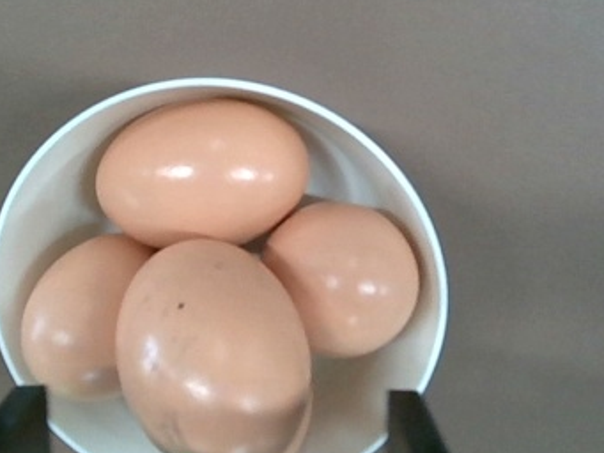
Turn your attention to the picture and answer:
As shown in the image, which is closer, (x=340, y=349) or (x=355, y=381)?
(x=340, y=349)

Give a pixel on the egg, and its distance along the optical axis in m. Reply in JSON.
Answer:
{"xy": [213, 354], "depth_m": 0.146}

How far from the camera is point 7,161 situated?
0.708 ft

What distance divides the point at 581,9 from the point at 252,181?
4.33 inches

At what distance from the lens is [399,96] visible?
207 mm

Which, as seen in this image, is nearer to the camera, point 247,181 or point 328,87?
point 247,181

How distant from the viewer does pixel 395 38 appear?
201 mm

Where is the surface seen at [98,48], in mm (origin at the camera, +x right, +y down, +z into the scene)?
(-63, -55, 203)

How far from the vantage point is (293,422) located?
0.15 meters

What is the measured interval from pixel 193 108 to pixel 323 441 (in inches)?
3.96

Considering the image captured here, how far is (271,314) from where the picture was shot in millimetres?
154

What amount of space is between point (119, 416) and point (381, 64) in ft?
0.42

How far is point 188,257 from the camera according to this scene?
160 millimetres

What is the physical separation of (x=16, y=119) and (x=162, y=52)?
0.05m

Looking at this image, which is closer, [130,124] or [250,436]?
[250,436]

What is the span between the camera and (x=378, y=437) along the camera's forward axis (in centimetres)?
19.4

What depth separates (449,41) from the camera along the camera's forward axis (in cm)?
20.1

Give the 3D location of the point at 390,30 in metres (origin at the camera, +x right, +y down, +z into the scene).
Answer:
(0.026, -0.058, 0.201)
